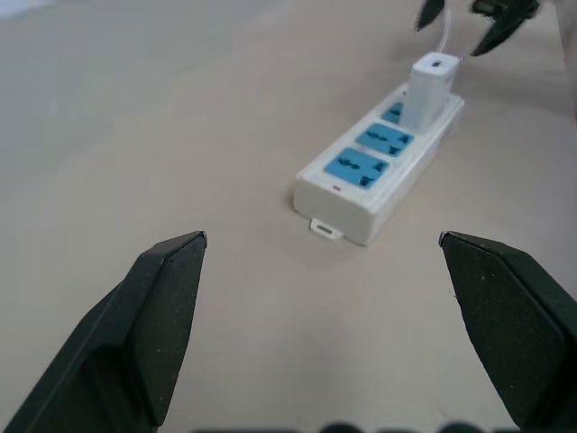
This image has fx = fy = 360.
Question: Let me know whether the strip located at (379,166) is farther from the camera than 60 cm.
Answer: no

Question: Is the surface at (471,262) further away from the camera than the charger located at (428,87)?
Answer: no

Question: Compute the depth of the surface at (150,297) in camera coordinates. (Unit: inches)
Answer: It's roughly 2.6 in from the lens.

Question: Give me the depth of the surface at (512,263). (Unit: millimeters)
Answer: 73 mm.

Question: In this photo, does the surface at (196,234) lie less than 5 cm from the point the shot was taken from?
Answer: no

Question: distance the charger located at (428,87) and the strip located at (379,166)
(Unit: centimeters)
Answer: Close to 7.2 cm.

